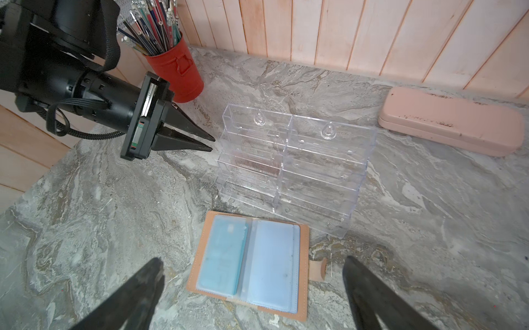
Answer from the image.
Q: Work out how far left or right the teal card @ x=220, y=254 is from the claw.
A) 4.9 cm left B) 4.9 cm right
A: A) 4.9 cm left
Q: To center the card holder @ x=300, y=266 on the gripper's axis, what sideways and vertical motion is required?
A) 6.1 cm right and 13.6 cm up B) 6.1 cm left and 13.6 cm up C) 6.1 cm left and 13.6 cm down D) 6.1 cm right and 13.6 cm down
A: D) 6.1 cm right and 13.6 cm down
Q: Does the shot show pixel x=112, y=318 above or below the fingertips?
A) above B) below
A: B) below
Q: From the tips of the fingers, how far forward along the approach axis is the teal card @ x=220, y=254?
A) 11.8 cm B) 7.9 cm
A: A) 11.8 cm
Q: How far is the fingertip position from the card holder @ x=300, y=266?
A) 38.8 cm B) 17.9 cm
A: B) 17.9 cm
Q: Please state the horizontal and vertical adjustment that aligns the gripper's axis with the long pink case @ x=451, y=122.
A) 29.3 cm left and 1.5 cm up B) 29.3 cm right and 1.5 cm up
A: B) 29.3 cm right and 1.5 cm up
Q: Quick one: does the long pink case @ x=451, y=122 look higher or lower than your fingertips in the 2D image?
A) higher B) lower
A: A) higher
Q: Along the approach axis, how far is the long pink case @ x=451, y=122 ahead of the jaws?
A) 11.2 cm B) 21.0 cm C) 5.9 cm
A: B) 21.0 cm
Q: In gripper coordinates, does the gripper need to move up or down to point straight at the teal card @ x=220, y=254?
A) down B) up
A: A) down
